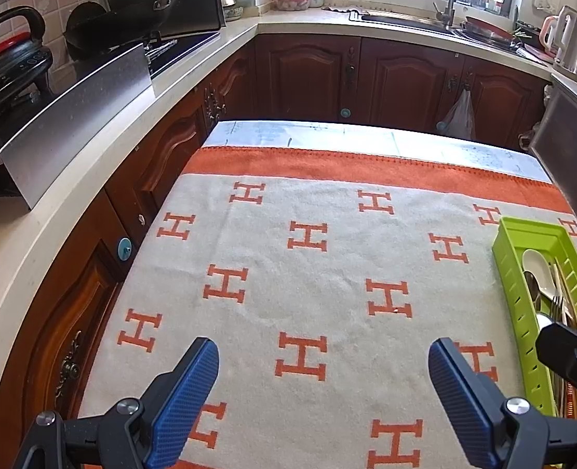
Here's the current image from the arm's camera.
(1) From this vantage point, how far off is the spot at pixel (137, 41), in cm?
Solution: 68.5 centimetres
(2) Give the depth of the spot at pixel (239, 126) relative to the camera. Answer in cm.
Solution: 58.5 centimetres
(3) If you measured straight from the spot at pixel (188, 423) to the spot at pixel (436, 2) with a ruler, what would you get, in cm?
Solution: 168.8 centimetres
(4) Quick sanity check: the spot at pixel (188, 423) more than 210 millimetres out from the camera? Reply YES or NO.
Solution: NO
